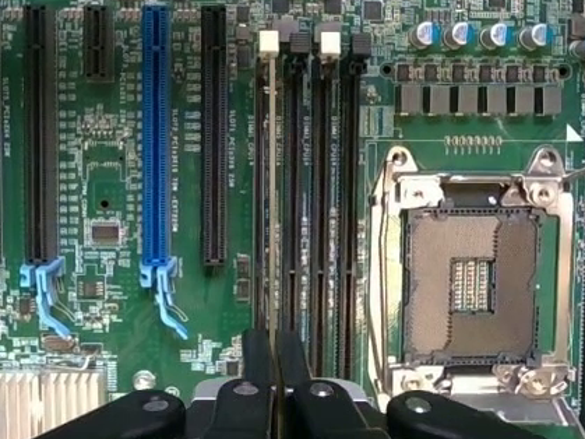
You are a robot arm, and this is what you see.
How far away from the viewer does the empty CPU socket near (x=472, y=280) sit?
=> About 20.4 centimeters from the camera.
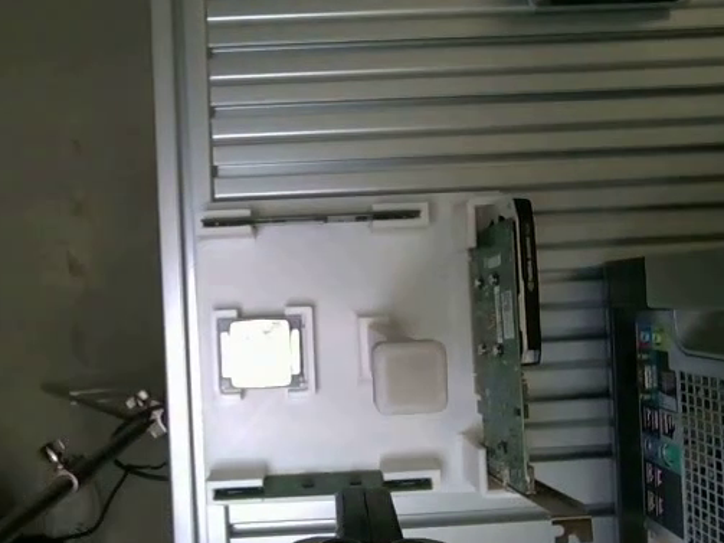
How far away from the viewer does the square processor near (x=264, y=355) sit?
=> About 35.5 centimeters from the camera.
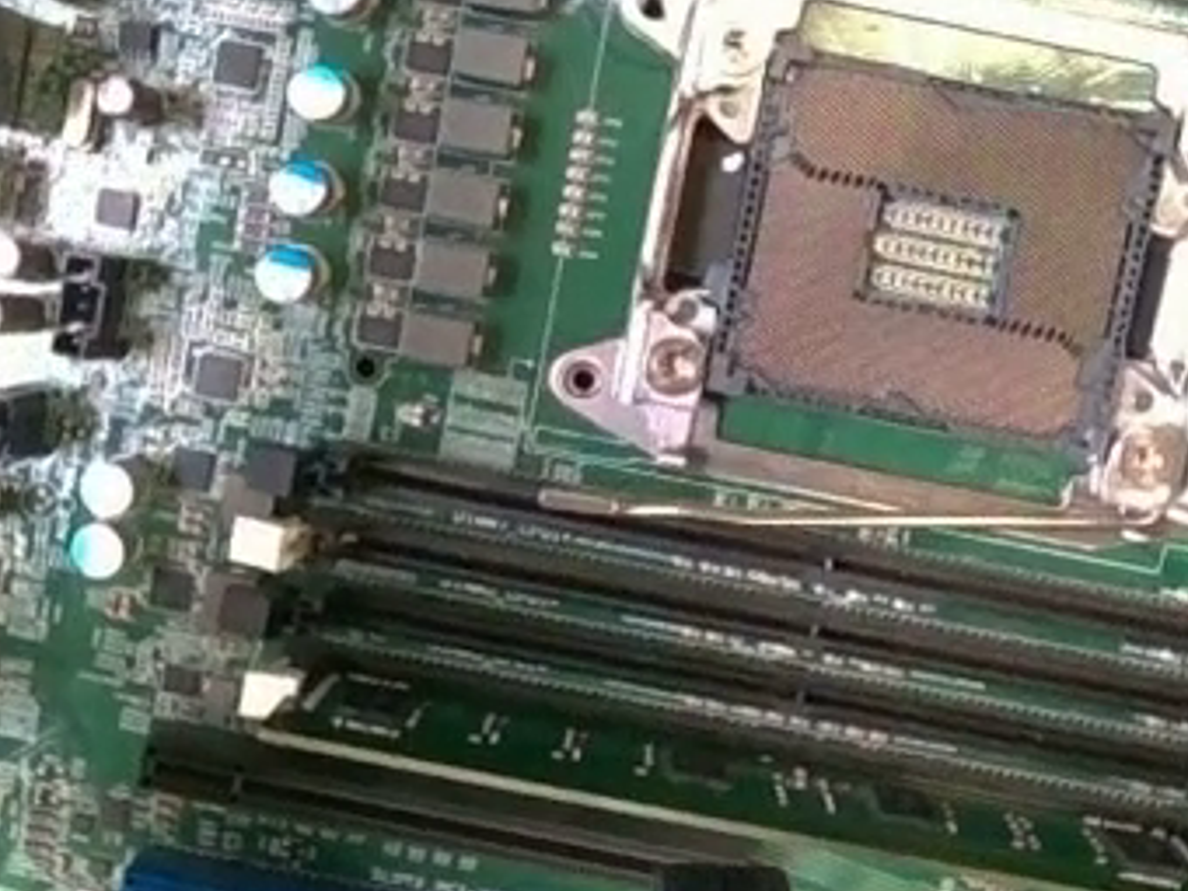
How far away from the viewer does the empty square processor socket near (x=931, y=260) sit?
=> About 20.4 centimeters from the camera.
